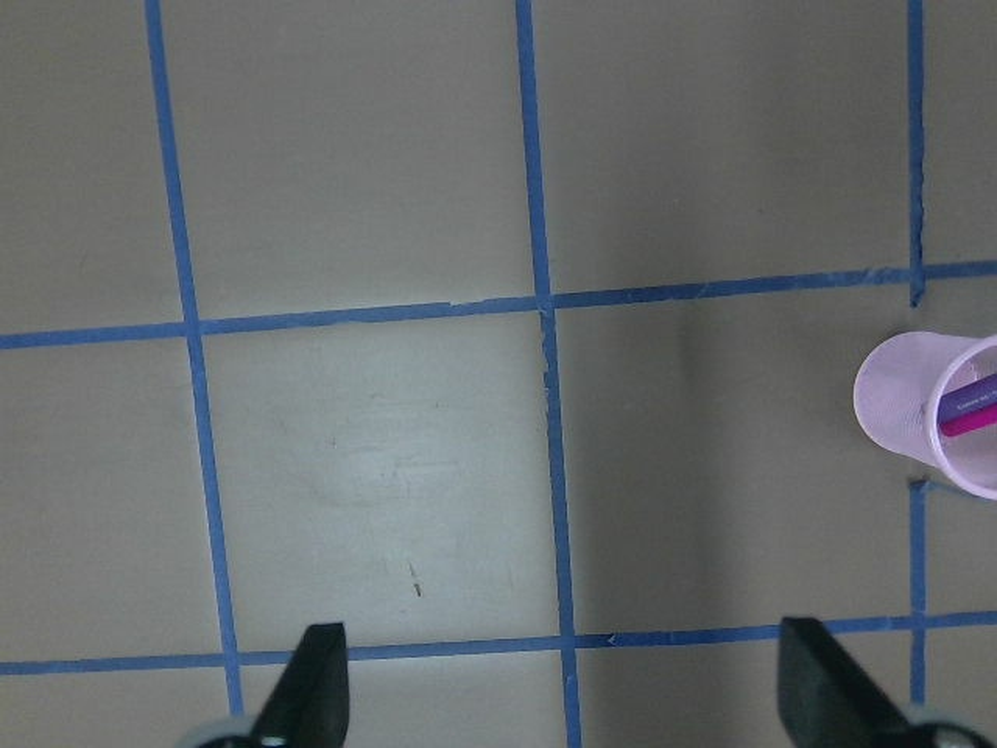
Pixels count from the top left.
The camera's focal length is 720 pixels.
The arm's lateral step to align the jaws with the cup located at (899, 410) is 22 cm to the right.
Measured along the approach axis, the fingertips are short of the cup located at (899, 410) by 26 cm.
